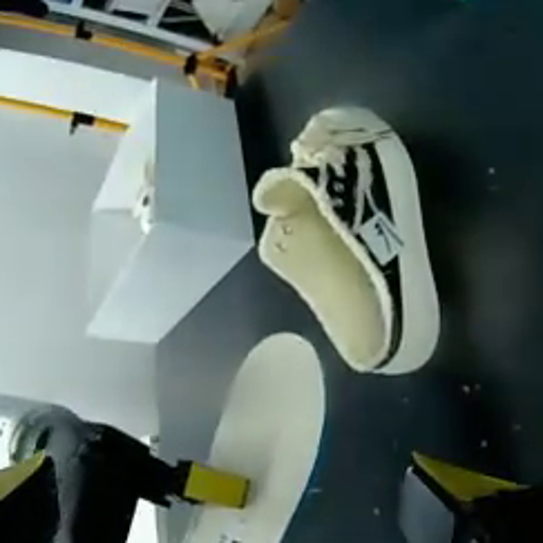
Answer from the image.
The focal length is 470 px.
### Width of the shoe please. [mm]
134

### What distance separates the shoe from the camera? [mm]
326

